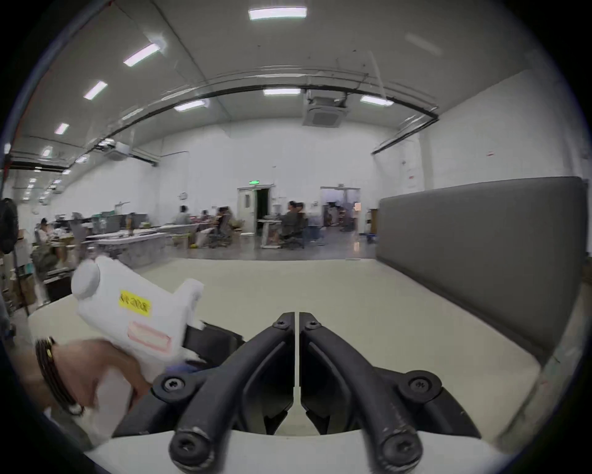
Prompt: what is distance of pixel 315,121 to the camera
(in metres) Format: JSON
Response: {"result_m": 3.78}

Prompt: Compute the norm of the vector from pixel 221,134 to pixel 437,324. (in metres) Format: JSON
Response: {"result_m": 8.77}

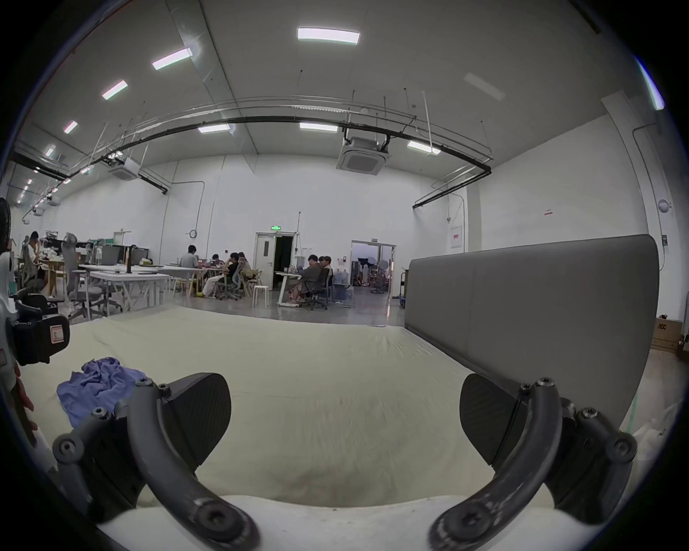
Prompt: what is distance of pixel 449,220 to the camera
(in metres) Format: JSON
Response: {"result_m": 7.84}

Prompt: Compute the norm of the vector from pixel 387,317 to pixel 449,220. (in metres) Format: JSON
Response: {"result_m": 5.96}

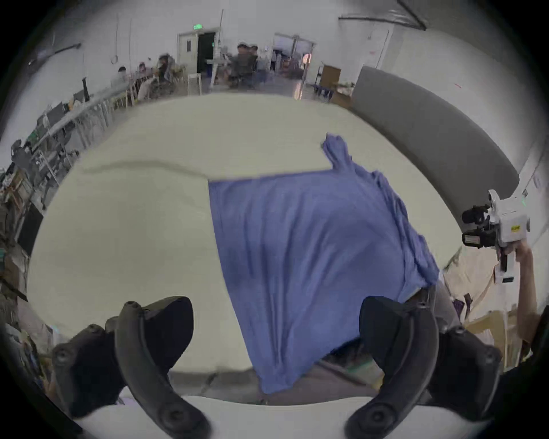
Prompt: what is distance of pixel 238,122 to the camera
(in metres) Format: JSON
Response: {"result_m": 0.63}

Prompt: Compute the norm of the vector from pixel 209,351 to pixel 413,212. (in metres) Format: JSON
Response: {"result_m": 0.72}

